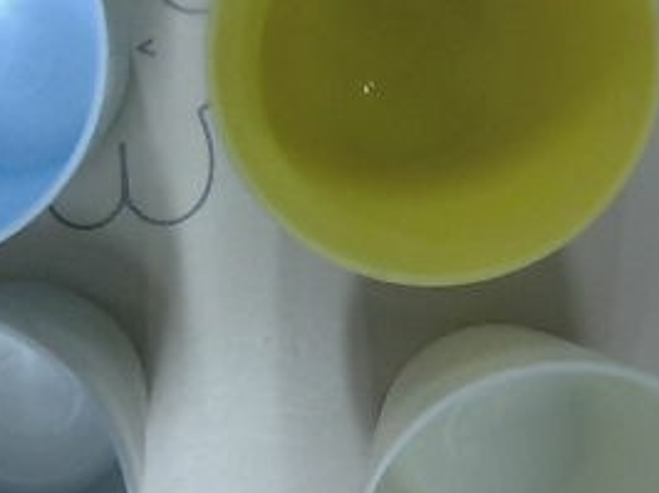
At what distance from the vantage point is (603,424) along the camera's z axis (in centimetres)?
27.7

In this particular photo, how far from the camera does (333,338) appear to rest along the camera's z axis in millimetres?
282

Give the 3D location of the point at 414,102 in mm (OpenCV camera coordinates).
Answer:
(20, -34, 272)

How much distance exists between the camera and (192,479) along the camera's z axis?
0.287m

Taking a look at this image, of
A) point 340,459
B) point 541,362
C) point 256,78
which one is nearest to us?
point 541,362

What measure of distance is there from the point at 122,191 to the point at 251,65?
65mm

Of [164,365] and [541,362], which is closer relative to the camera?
[541,362]

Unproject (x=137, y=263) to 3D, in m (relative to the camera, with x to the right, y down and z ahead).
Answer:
(-0.047, 0.004, 0.279)

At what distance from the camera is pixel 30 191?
21.6 centimetres

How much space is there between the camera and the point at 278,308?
0.922 feet

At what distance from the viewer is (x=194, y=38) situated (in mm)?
272

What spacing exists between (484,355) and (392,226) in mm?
32

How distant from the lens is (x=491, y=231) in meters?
0.214

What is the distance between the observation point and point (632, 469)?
0.260 meters

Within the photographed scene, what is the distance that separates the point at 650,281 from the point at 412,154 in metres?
0.066

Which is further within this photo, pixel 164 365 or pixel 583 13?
pixel 164 365

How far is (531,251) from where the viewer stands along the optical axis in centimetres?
19.6

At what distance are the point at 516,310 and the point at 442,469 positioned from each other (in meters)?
0.044

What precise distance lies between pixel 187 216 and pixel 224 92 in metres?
0.085

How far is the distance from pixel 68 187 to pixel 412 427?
117 millimetres

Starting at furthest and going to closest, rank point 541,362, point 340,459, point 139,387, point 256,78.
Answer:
point 340,459 > point 139,387 > point 256,78 > point 541,362

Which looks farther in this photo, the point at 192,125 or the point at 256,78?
the point at 192,125

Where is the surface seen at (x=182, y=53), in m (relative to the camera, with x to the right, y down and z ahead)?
(-0.035, -0.046, 0.273)
